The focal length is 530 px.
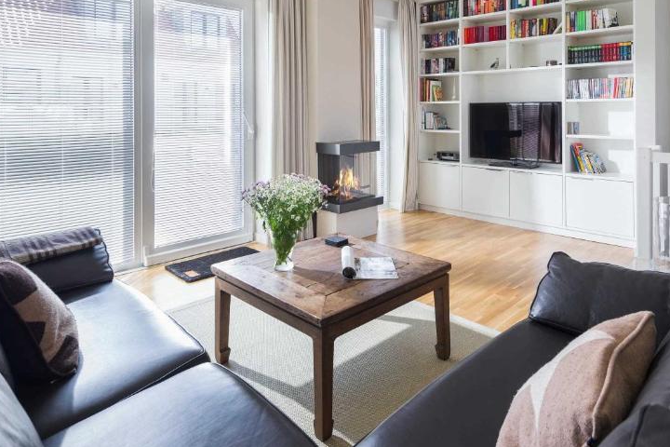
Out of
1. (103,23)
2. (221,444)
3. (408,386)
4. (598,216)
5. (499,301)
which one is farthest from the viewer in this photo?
(598,216)

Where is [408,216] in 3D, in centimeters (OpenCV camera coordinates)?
(85, -8, 605)

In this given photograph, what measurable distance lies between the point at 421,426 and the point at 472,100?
5.22 m

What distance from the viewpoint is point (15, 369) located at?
5.11 ft

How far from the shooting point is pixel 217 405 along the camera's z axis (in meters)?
1.41

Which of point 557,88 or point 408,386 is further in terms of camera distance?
point 557,88

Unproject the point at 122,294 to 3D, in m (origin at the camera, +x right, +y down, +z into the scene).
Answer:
(-0.88, 0.30, 2.31)

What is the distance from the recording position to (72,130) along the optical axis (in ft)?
12.5

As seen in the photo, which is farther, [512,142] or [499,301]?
[512,142]

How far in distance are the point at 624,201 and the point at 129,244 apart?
4165mm

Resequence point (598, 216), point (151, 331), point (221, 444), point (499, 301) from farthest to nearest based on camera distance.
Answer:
point (598, 216)
point (499, 301)
point (151, 331)
point (221, 444)

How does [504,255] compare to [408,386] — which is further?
[504,255]

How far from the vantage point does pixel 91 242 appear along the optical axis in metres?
2.50

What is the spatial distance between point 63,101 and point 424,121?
390 centimetres

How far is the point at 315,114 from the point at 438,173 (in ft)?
6.17

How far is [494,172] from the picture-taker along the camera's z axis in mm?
5592

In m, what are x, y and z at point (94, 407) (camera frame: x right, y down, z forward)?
(-0.65, 0.50, 1.52)

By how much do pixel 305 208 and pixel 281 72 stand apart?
261cm

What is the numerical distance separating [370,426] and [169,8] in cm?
354

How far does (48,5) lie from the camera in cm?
364

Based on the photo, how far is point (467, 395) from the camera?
1391 millimetres

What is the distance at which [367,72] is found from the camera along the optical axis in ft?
18.4

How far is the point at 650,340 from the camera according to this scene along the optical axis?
1.04 meters
